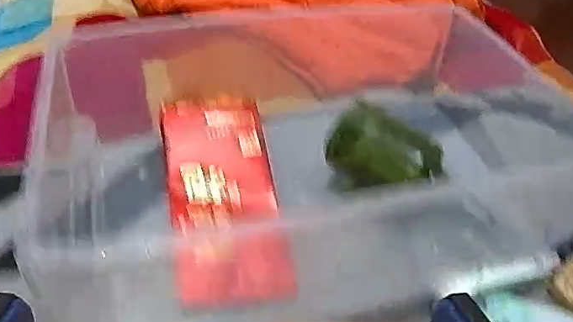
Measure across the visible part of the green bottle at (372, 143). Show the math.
True size ≈ 5.8 cm
Edges: (324, 149), (433, 136)
Size in pixels = √((433 − 324)² + (149 − 136)²) = 110 px
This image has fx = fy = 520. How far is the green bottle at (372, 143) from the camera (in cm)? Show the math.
Distance = focal length × true size ÷ size in pixels = 520 × 5.8 ÷ 110 = 27.4 cm
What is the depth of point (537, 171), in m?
0.19
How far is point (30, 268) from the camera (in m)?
0.15
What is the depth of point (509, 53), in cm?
26.5
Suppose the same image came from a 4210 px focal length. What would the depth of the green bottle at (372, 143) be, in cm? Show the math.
Distance = focal length × true size ÷ size in pixels = 4210 × 5.8 ÷ 110 = 222.0 cm
